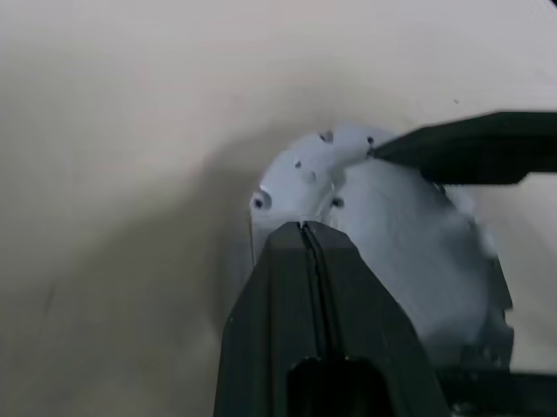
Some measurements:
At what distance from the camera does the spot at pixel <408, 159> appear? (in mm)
128

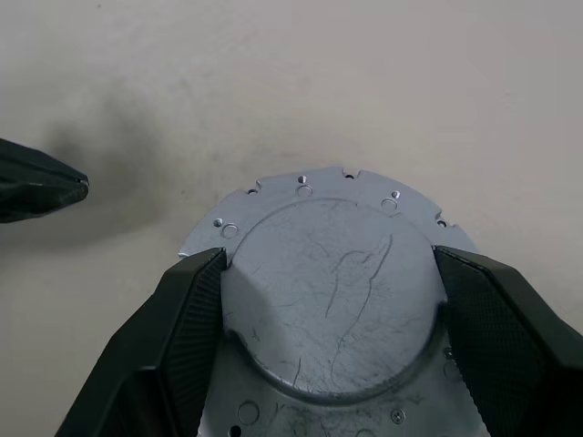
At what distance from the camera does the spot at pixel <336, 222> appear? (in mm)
102

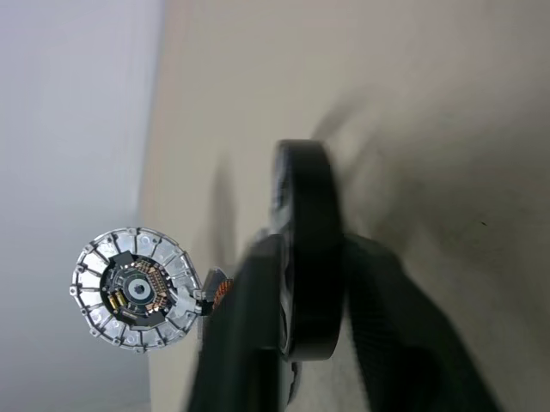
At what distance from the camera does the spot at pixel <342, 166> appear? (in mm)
145

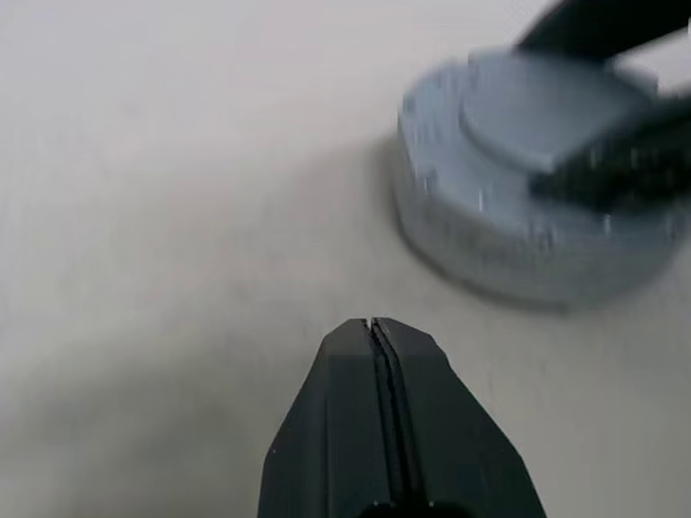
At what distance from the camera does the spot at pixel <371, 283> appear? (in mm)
154

